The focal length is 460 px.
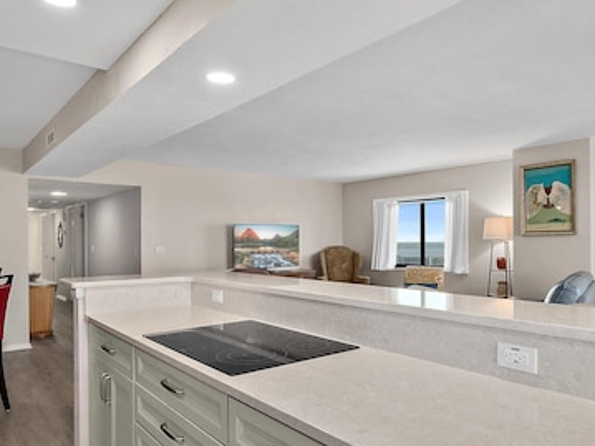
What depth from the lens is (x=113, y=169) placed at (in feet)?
20.6

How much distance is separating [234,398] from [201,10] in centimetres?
140

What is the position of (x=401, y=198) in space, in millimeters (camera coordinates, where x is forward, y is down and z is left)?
(7452, -388, -1724)

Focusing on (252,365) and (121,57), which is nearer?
(252,365)

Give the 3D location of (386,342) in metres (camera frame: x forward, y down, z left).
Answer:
(1.64, 0.44, -0.33)

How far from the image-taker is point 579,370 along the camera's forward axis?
1092 mm

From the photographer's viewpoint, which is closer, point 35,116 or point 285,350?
point 285,350

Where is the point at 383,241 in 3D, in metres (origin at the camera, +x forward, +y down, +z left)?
(7.69, 0.32, -1.48)

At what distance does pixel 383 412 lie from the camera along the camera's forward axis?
107 centimetres

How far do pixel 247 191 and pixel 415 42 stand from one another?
5119 millimetres

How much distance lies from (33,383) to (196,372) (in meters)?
3.49

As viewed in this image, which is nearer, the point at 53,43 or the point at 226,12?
the point at 226,12

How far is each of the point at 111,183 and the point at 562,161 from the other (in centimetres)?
552

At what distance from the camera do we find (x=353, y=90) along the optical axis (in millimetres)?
3409

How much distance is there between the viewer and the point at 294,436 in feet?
3.48

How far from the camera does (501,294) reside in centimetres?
573

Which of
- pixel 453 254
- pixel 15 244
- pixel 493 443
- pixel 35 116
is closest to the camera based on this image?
pixel 493 443

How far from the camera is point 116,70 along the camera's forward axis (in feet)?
8.72

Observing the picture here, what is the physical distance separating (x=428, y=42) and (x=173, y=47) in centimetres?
140

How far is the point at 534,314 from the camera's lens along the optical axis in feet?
4.33

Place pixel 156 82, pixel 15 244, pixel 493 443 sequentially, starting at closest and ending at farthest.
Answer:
pixel 493 443 < pixel 156 82 < pixel 15 244

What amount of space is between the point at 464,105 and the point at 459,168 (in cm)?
310

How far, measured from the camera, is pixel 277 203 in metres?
7.76
